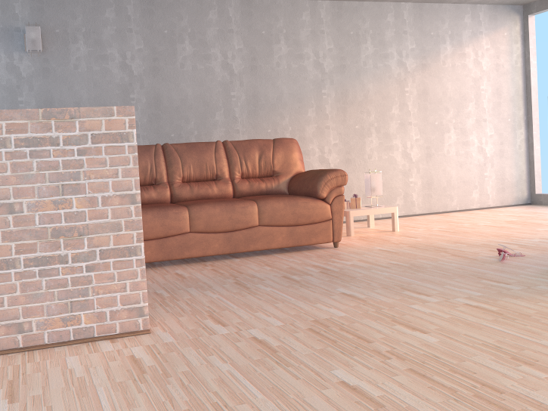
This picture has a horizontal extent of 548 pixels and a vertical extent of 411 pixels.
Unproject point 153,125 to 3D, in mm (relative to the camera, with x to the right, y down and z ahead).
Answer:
(-1213, -805, 6727)

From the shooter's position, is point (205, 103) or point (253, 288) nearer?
point (253, 288)

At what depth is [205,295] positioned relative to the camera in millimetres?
3922

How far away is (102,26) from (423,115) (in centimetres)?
375

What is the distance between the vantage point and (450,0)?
25.3 feet

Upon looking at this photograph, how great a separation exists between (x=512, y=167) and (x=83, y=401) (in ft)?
23.4

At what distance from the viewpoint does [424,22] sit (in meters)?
7.78

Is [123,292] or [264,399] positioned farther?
[123,292]

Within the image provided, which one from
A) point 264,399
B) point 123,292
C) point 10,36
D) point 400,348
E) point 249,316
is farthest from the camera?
point 10,36

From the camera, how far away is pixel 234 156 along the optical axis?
599cm

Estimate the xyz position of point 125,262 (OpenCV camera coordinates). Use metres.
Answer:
(-0.68, 0.26, 3.07)

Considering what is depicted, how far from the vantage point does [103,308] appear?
3.04 meters

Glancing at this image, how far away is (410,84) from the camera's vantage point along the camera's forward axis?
7.75 meters

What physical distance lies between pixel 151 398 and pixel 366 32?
238 inches

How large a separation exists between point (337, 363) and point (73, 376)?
100cm

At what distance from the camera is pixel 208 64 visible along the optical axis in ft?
22.6

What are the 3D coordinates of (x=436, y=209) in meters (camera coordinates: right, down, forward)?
(1.92, 0.05, 7.96)

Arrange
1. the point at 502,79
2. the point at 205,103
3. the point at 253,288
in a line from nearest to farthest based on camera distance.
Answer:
the point at 253,288
the point at 205,103
the point at 502,79

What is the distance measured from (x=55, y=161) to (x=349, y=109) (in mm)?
4978

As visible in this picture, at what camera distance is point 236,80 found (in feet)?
23.0

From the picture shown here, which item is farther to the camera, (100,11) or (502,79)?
(502,79)

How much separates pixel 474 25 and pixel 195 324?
20.3 feet

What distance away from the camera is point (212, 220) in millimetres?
5165
